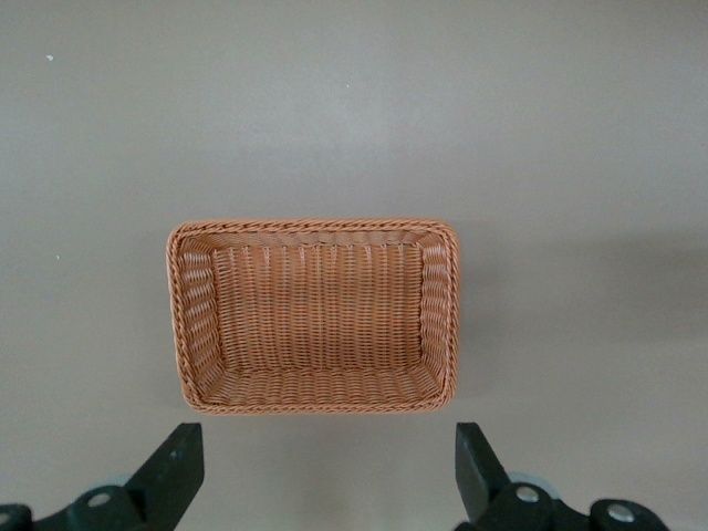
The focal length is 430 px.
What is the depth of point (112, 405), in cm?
59.1
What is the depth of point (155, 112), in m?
0.525
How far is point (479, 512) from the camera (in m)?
0.117
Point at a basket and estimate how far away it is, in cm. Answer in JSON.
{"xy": [303, 315], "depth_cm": 57.1}
